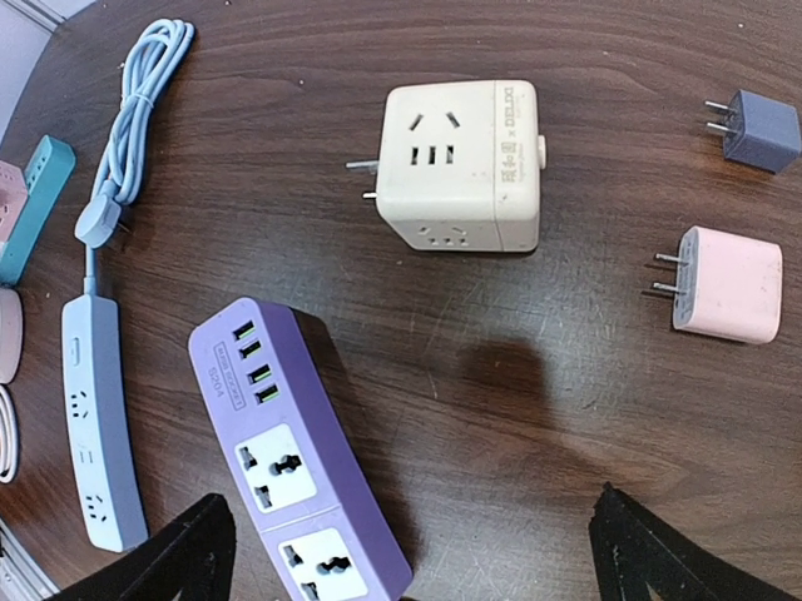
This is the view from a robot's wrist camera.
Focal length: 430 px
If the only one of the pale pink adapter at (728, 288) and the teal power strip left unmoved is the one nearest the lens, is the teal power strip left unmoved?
no

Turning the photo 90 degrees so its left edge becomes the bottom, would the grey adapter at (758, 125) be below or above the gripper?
above

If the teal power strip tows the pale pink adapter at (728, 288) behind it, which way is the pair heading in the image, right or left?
left

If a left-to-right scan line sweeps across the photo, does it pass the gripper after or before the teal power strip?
after

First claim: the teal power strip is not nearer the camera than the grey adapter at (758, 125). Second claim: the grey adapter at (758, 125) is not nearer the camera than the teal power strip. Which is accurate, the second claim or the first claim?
the first claim

